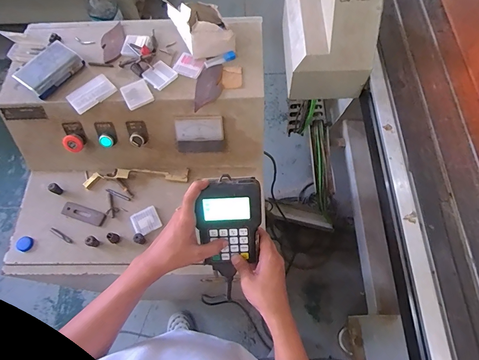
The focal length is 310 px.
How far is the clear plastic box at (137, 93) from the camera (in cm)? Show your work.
Opposite edges: (124, 100), (149, 88)
Physical span ≈ 5.6 cm
Span in the image = √((149 − 124)² + (100 − 88)²) = 28 px
Depth = focal length × physical span ÷ span in the image = 310 × 5.6 ÷ 28 = 62.0 cm
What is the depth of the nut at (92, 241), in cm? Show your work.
Opposite edges: (84, 242), (100, 242)
Physical span ≈ 3.2 cm
Span in the image = 100 − 84 = 16 px
Depth = focal length × physical span ÷ span in the image = 310 × 3.2 ÷ 16 = 62.0 cm
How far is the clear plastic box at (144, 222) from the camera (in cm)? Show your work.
Opposite edges: (133, 227), (158, 215)
Physical span ≈ 6.1 cm
Span in the image = √((158 − 133)² + (227 − 215)²) = 28 px
Depth = focal length × physical span ÷ span in the image = 310 × 6.1 ÷ 28 = 67.5 cm
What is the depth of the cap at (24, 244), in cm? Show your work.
Opposite edges: (15, 244), (33, 244)
Physical span ≈ 3.9 cm
Span in the image = 33 − 15 = 18 px
Depth = focal length × physical span ÷ span in the image = 310 × 3.9 ÷ 18 = 67.2 cm
